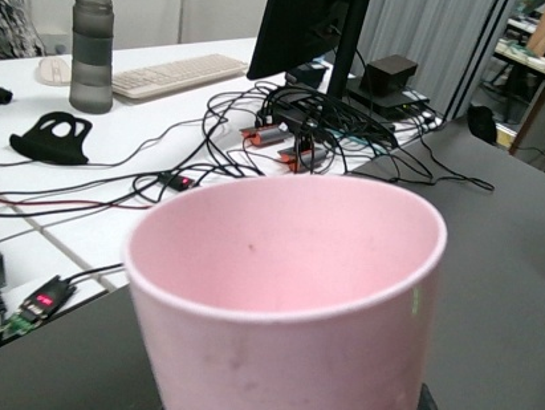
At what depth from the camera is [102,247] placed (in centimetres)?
75.4

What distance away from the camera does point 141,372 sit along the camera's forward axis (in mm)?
586

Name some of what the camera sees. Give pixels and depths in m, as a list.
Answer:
- cup (284, 349): 0.084 m

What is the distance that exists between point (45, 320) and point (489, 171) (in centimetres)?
107.6

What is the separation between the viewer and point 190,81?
128.7 cm

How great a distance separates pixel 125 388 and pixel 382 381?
0.531 m

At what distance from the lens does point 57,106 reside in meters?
1.059

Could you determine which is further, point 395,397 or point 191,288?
point 191,288

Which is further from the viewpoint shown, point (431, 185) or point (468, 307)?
point (431, 185)

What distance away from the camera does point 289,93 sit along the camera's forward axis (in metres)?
1.268

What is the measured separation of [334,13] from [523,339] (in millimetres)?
803

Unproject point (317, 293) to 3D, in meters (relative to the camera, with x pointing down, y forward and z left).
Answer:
(0.026, 0.148, -0.013)

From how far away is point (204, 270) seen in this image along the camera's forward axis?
0.461 feet

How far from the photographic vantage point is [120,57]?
1.323 metres

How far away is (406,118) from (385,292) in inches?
54.82

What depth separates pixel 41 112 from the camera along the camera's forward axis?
1030 millimetres

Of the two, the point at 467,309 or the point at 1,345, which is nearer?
the point at 1,345

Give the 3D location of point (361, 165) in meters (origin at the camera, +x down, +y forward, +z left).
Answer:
(-0.088, 1.142, -0.200)
